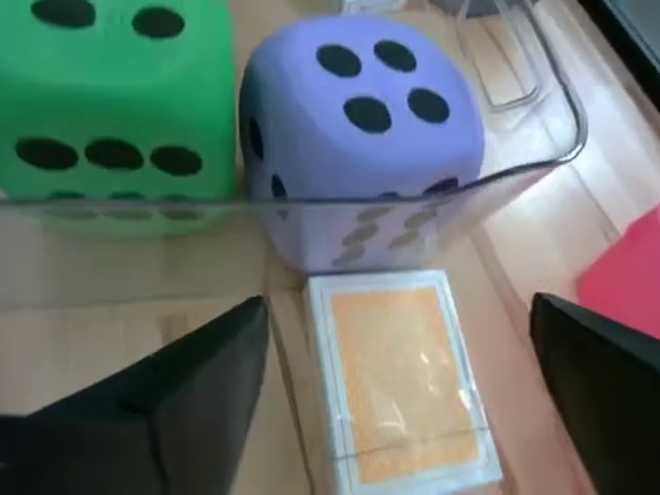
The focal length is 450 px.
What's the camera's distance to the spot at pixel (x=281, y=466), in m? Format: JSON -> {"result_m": 0.179}
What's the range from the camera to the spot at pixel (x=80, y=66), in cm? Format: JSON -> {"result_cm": 14.1}
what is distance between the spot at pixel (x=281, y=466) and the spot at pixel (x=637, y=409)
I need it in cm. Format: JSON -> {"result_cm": 14.5}
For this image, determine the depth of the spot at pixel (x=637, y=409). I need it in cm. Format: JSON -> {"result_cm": 6.7}
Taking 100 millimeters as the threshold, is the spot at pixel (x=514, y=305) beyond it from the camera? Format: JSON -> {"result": true}
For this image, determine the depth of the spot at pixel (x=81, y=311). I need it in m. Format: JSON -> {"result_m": 0.185}
